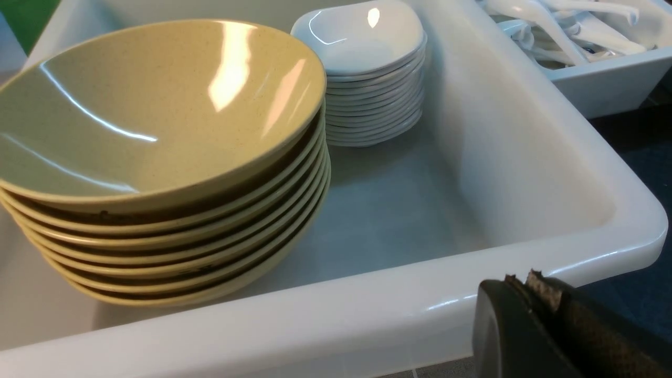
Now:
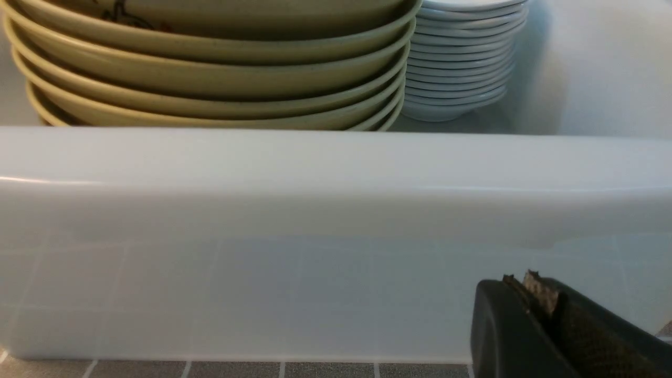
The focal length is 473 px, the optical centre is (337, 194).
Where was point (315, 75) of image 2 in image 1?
[254, 211]
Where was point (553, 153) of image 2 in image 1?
[405, 285]
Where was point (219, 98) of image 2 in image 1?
[189, 246]
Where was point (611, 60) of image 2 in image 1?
[487, 103]
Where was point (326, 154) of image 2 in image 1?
[267, 318]
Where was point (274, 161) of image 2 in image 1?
[236, 333]
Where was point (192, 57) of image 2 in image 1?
[163, 230]
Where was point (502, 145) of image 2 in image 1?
[374, 285]
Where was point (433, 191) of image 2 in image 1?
[334, 335]
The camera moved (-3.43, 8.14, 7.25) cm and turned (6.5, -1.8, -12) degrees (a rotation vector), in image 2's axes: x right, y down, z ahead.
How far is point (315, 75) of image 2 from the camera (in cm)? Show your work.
Match in image 1: (254, 211)
Lens distortion: small
Corrected for the turn = (254, 211) rotated by (-6.5, 1.8, 12) degrees = (261, 248)
Parallax in y = 248 - 75 = 173 px
Pixels from centre = 248 - 194 = 54 px
Depth = (focal length · move down - pixels from centre · move ahead) / parallax = (473 · 8.14 - 54 · 7.25) / 173 = (3850.22 - 391.5) / 173 = 3458.72 / 173 = 20.0 cm
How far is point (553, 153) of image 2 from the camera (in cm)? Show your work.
Match in image 1: (405, 285)
Lens distortion: small
Corrected for the turn = (405, 285) rotated by (-6.5, 1.8, 12) degrees = (396, 357)
Parallax in y = 357 - 153 = 204 px
Pixels from centre = 357 - 194 = 163 px
Depth = (focal length · move down - pixels from centre · move ahead) / parallax = (473 · 8.14 - 163 · 7.25) / 204 = (3850.22 - 1181.75) / 204 = 2668.47 / 204 = 13.1 cm
